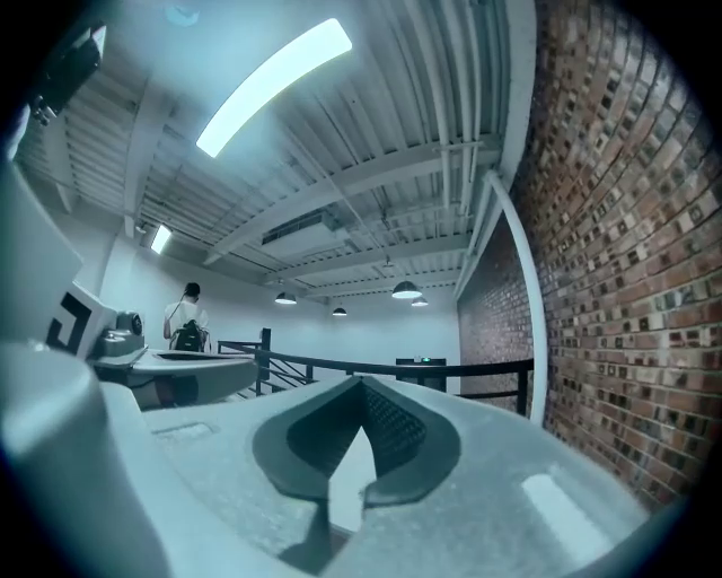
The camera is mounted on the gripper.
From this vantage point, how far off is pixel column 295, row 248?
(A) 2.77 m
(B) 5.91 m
A
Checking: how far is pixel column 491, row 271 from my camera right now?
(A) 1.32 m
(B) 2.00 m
B
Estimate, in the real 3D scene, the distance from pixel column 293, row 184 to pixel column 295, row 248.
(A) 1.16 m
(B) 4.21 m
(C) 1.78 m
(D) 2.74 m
A
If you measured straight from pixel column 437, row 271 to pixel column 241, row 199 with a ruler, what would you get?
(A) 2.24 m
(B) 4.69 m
B
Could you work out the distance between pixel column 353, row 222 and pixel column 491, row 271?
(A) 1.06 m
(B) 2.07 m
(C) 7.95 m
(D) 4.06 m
B
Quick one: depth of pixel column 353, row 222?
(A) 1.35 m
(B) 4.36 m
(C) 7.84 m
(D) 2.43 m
D
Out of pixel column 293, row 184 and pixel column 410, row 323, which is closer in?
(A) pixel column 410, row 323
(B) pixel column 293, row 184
B
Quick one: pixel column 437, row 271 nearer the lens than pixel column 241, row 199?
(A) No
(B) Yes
A
